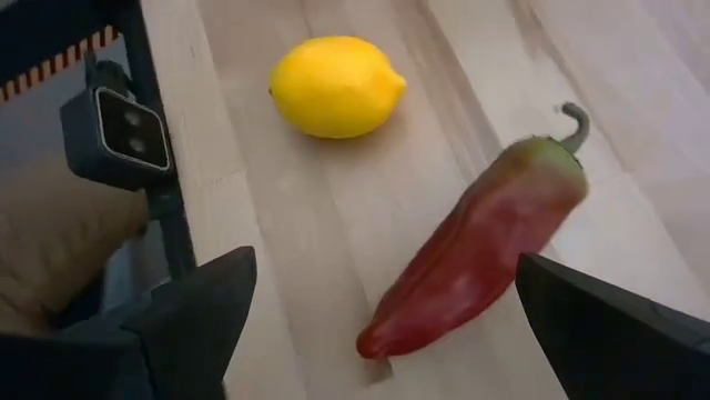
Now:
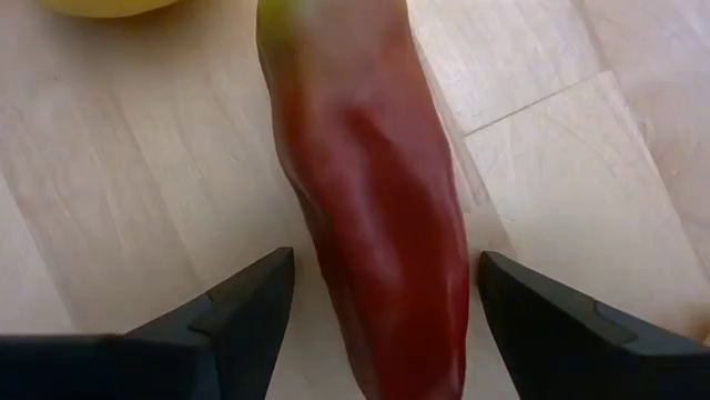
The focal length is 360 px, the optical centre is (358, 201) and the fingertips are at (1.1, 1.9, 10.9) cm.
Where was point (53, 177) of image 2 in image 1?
[284, 220]
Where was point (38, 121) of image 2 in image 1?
[281, 189]
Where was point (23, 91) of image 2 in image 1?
[275, 174]
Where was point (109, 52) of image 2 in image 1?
[325, 156]
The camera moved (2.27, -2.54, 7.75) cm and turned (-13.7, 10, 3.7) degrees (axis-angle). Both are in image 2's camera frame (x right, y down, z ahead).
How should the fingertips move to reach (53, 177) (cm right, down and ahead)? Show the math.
Same point in image 1: (284, 220)
Lens distortion: small
Without the rotation = (284, 220) rotated by (13.7, -10, -3.7) degrees = (212, 139)
Disparity in x = 212 - 53 = 159 px
Pixels from centre = 212 - 358 = -146 px
Depth = (focal length * move right - pixels from centre * move ahead) / disparity = (360 * 2.27 - (-146) * 7.75) / 159 = (817.2 - (-1131.5)) / 159 = 1948.7 / 159 = 12.3 cm
Right of the camera ≈ -10.6 cm
Down from the camera ≈ -0.8 cm
Offset = (right, down, depth) - fingertips = (-10.6, -0.8, 12.3) - (1.1, 1.9, 10.9) = (-11.7, -2.7, 1.4) cm
Would the fingertips close on that exact spot? no
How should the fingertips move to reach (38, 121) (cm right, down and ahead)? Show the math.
Same point in image 1: (281, 189)
Lens distortion: small
Without the rotation = (281, 189) rotated by (13.7, -10, -3.7) degrees = (204, 105)
Disparity in x = 204 - 38 = 166 px
Pixels from centre = 204 - 358 = -154 px
Depth = (focal length * move right - pixels from centre * move ahead) / disparity = (360 * 2.27 - (-154) * 7.75) / 166 = (817.2 - (-1193.5)) / 166 = 2010.7 / 166 = 12.1 cm
Right of the camera = (x - centre x) * depth / focal length = (38 - 358) * 12.1 / 360 = -10.8 cm
Down from the camera = (y - centre y) * depth / focal length = (121 - 201) * 12.1 / 360 = -2.7 cm
Offset = (right, down, depth) - fingertips = (-10.8, -2.7, 12.1) - (1.1, 1.9, 10.9) = (-11.9, -4.6, 1.2) cm
Would the fingertips close on that exact spot? no
